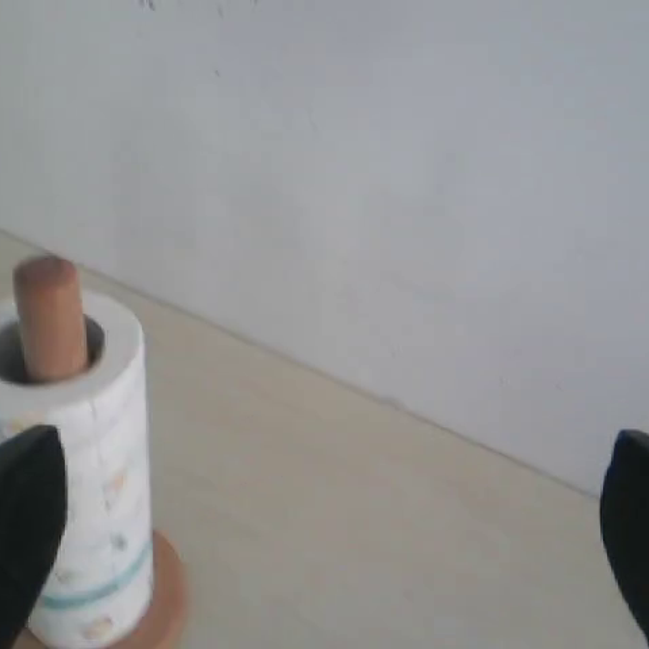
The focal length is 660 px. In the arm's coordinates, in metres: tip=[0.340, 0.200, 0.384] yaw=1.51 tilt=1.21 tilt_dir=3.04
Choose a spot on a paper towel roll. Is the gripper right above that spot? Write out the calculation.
Paper towel roll: at (96, 595)
Going straight down, the gripper lands: below the image
Error right in the image ≈ -0.103 m
Error up in the image ≈ 0.112 m
Image right, in the arm's axes = (cos(yaw), sin(yaw)) = (cos(1.51), sin(1.51)) = (0.061, 0.998)
Image up, in the arm's axes = (-sin(yaw), cos(yaw)) = (-0.998, 0.061)
Move = error right × image right + error up × image up = -0.103 × (0.061, 0.998) + 0.112 × (-0.998, 0.061) = (-0.118, -0.096) m
New position = tip + move = (0.340, 0.200) + (-0.118, -0.096) = (0.222, 0.104) m
Length of the move = √((-0.118)² + (-0.096)²) = 0.152 m
Lined up (within 0.02 m)? 0.152 ≥ 0.02, so no
